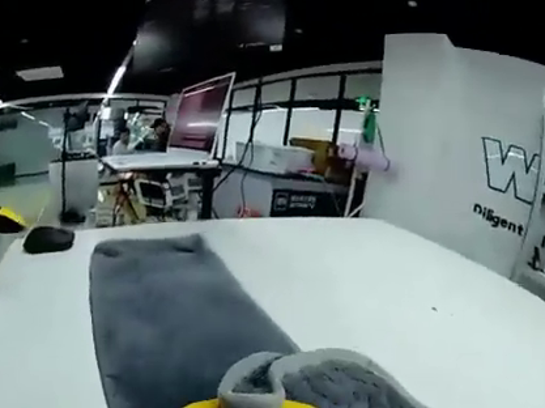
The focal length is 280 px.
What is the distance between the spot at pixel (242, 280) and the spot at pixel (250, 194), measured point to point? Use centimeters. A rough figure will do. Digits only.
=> 204
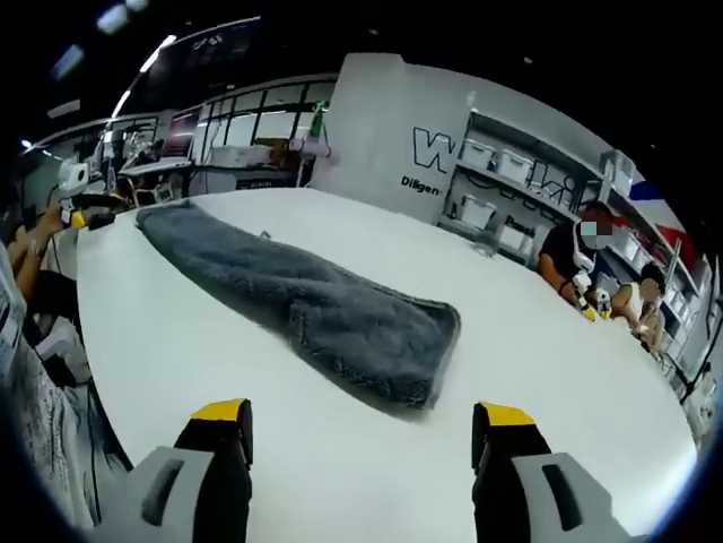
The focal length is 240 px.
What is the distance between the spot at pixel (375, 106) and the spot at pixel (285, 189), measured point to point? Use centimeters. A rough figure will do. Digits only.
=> 207
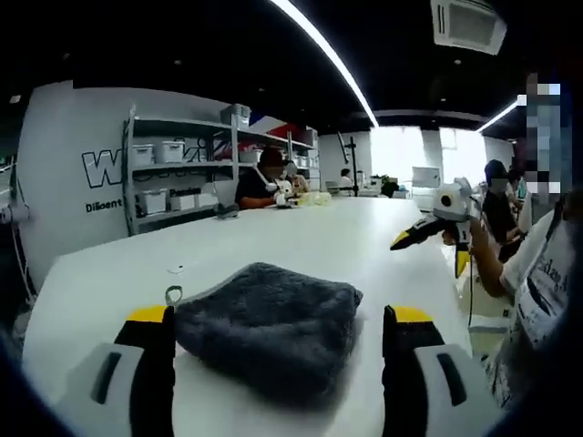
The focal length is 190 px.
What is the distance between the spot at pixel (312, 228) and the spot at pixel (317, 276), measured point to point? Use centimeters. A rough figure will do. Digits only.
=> 38
